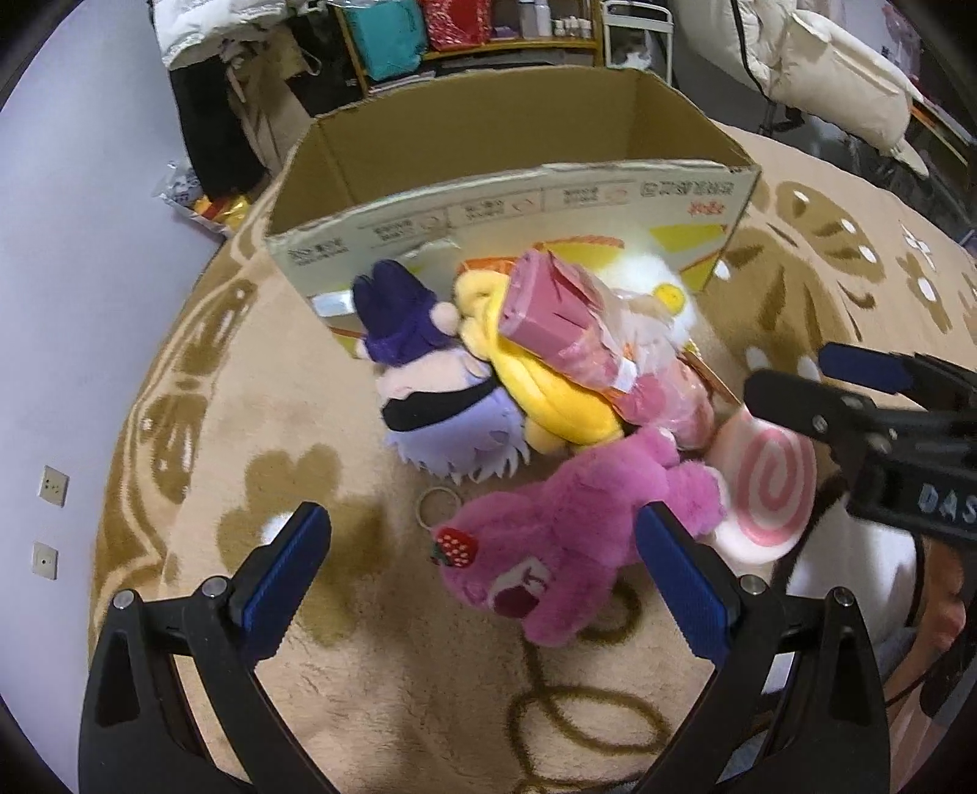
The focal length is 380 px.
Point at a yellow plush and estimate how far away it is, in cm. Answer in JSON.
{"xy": [565, 411], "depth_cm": 15.1}
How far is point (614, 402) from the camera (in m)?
0.151
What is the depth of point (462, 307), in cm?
17.7
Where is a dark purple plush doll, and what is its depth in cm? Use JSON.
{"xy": [405, 320], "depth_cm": 15.4}
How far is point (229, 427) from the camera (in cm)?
22.4
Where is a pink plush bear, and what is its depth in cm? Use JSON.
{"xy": [537, 553], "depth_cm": 12.5}
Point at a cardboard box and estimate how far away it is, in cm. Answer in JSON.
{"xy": [598, 167], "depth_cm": 12.6}
